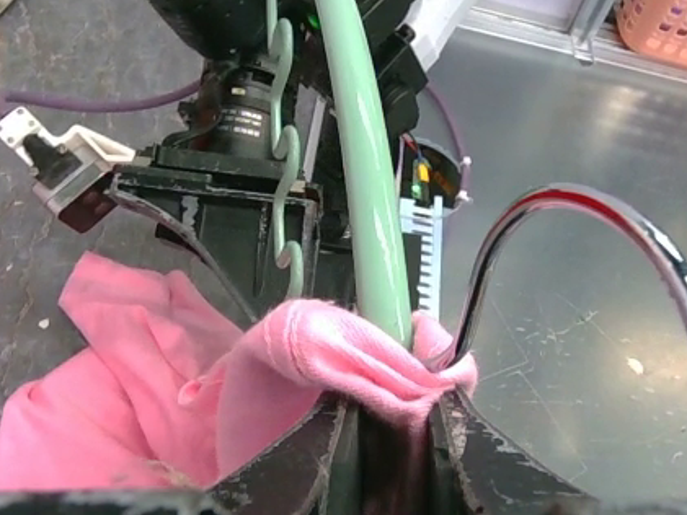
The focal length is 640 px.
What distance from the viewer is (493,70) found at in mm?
705

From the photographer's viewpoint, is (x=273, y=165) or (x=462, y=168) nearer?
(x=273, y=165)

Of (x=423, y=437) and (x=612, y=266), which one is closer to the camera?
(x=423, y=437)

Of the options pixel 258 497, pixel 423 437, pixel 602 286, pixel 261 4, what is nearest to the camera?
pixel 258 497

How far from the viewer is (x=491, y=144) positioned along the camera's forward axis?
0.633m

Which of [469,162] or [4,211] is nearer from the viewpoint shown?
[4,211]

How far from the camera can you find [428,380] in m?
0.120

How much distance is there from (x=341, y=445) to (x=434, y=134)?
0.562m

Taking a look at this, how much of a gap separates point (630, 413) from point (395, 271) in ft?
1.366

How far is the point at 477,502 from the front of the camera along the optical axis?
67mm

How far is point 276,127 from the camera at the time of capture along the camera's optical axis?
36.4 centimetres

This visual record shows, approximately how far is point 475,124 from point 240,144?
0.356 m

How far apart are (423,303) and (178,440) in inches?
8.57

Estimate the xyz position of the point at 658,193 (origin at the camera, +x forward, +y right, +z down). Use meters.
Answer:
(0.631, 0.325, -0.067)

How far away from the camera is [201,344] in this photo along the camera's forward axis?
0.412 metres

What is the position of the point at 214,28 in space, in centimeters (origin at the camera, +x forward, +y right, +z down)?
(32.5, -6.3, -11.2)

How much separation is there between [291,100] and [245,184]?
0.067 m

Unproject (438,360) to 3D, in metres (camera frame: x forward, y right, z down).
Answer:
(0.130, 0.020, 0.021)

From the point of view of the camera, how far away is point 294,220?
330mm

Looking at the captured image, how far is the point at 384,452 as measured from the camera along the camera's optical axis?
0.114 meters

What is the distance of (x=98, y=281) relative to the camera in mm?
443

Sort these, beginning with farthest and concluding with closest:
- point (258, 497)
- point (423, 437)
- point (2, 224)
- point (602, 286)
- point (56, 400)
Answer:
point (602, 286), point (2, 224), point (56, 400), point (423, 437), point (258, 497)

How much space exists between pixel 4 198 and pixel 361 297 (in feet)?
1.503
